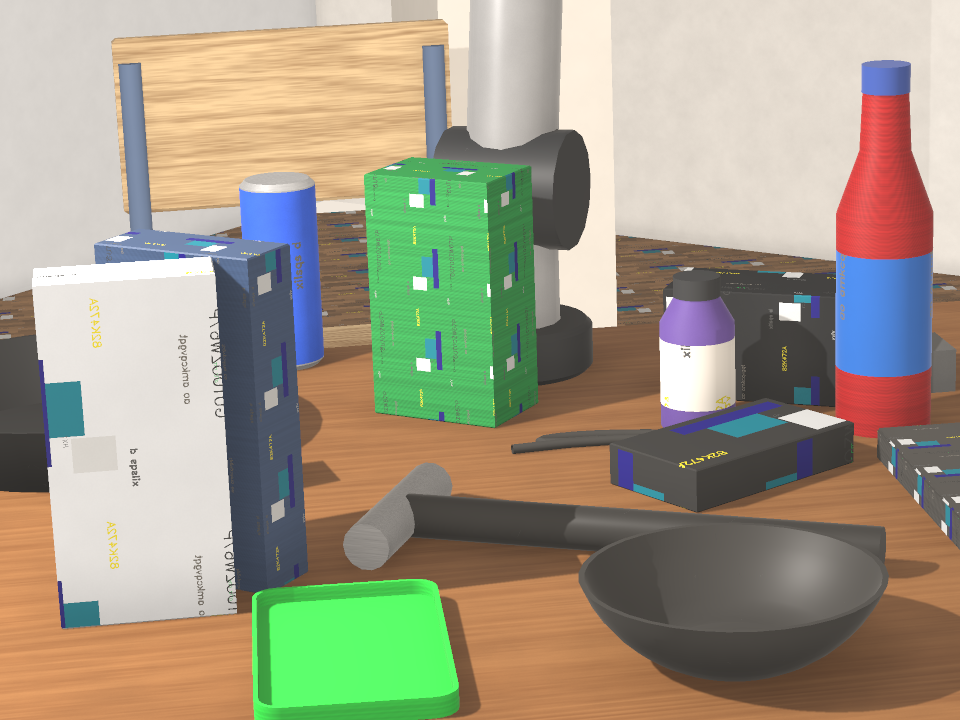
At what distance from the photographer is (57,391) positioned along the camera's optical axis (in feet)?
4.158

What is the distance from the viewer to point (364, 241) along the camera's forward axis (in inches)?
227.43

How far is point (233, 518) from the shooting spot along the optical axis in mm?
1336

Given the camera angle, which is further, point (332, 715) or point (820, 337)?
point (820, 337)

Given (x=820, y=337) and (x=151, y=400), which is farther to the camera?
(x=820, y=337)

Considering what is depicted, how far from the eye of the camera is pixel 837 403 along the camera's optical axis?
5.202 feet

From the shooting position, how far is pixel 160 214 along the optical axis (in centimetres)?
574.7

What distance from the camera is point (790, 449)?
1482mm

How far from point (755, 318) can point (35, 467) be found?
47.5 cm

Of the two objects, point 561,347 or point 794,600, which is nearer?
point 794,600

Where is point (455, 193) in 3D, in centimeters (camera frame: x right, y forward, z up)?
(-1.6, 158.3, 10.5)

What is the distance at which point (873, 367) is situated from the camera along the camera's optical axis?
1.555 metres

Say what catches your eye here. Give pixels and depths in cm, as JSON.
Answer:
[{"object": "bowl", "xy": [733, 596], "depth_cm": 128.3}, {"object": "box", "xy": [731, 454], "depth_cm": 146.1}]

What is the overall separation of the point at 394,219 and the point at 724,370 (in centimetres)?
23.3

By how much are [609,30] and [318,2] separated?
283.4cm

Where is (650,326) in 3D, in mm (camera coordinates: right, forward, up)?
(126, 1845, 25)

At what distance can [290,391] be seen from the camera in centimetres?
133.6

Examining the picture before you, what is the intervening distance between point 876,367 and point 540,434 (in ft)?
0.711
